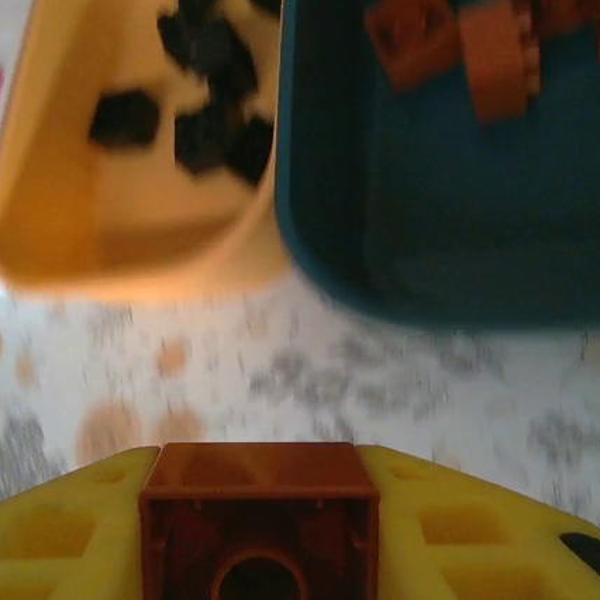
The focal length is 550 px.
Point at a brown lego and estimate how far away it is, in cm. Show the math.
Position in the image: (269, 524)
Edge pixels: (141, 524), (376, 524)
Apparent size = 376 - 141 = 235 px
Physical size ~ 3.0 cm
Distance = focal length * physical size / apparent size = 550 * 3.0 / 235 = 7.0 cm
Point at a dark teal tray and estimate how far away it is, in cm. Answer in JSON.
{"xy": [430, 217], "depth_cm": 22.5}
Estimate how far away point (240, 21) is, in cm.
31.6
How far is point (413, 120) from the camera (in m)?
0.242
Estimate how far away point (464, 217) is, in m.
0.219
